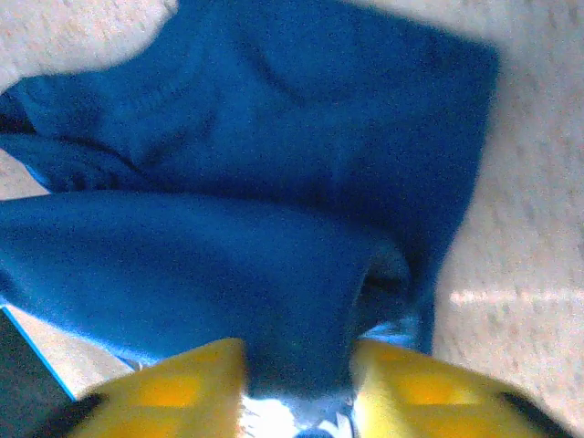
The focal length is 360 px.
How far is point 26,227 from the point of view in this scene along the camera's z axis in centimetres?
16.8

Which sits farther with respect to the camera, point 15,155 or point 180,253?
point 15,155

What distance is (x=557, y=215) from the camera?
10.4 cm

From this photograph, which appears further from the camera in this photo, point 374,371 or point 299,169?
point 299,169

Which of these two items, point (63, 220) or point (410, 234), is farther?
point (63, 220)

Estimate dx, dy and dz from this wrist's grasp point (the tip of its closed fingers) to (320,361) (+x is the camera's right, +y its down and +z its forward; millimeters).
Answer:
(6, 2, 1)

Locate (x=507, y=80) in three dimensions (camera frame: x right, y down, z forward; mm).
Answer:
(58, -38, 96)

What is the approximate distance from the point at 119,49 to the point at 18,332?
0.78 metres

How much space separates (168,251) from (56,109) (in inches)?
5.49

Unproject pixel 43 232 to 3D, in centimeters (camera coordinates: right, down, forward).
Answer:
(-11.5, 0.4, 16.3)

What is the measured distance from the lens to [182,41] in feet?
0.47

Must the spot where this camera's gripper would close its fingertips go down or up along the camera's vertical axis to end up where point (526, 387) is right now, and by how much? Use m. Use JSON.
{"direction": "down", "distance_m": 0.029}

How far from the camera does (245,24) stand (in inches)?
4.95

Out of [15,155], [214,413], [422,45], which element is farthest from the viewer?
[15,155]

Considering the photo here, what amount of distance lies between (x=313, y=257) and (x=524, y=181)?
0.218 feet

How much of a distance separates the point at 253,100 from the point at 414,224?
7.5cm

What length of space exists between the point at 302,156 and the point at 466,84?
0.06 metres

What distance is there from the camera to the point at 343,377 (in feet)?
0.30

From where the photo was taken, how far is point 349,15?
108 millimetres

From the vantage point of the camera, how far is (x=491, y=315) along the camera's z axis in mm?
131

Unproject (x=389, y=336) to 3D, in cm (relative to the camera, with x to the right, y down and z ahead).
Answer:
(3.5, 4.2, 13.1)

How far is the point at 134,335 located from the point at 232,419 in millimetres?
75

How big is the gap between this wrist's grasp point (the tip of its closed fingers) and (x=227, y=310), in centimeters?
3.0

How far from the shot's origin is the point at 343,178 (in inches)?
5.05

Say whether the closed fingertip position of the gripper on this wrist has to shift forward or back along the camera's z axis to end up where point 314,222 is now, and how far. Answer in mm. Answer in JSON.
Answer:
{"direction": "forward", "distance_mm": 26}

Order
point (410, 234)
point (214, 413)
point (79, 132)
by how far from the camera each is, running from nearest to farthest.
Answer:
1. point (214, 413)
2. point (410, 234)
3. point (79, 132)

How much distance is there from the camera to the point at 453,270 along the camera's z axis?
0.429 ft
